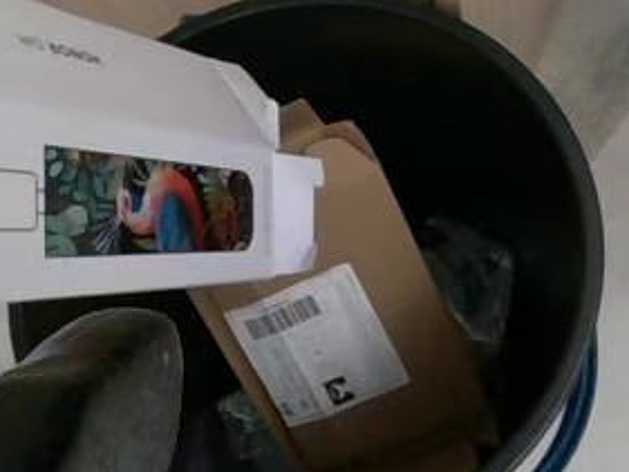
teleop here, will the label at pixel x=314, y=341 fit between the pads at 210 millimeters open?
yep
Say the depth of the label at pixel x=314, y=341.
572 millimeters
